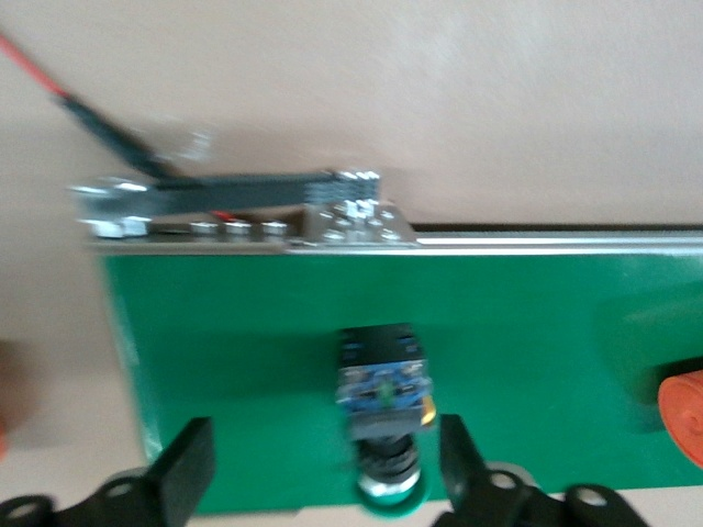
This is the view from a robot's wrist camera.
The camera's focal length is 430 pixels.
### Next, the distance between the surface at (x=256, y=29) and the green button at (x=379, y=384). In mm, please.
175 millimetres

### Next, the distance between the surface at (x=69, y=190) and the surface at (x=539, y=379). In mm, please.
262 millimetres

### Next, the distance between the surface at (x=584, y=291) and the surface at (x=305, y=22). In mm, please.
182 millimetres

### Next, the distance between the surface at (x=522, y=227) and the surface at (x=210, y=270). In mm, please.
181 millimetres

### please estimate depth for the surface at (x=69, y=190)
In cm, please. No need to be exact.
22 centimetres

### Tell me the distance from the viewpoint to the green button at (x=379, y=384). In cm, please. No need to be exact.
18 centimetres

